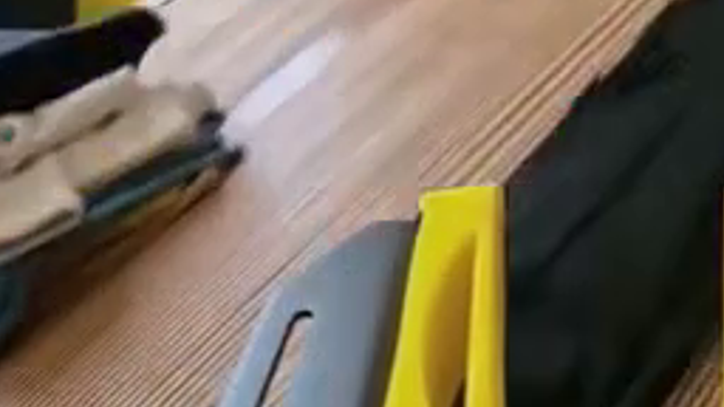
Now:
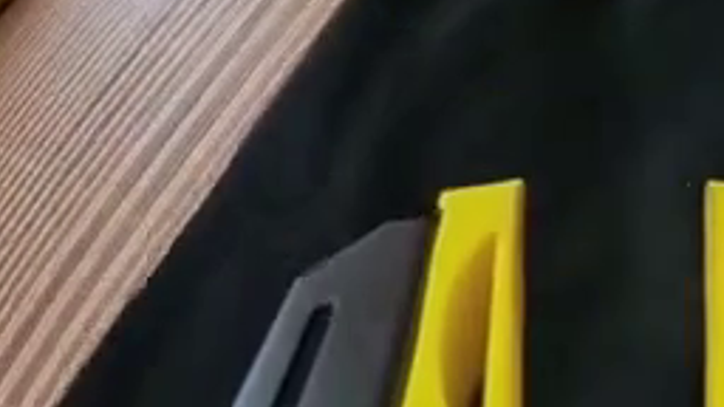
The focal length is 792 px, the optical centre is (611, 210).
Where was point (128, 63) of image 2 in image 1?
[283, 267]
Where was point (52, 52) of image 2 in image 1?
[230, 246]
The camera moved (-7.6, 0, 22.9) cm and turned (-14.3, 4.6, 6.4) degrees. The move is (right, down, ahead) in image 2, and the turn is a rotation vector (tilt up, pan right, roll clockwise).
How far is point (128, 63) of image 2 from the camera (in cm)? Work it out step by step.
Same point in image 1: (283, 267)
Lens distortion: too large to triangulate
Depth by eye ≈ 32.0 cm
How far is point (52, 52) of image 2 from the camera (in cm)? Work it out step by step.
Same point in image 1: (230, 246)
Lens distortion: too large to triangulate
Depth by eye ≈ 34.0 cm
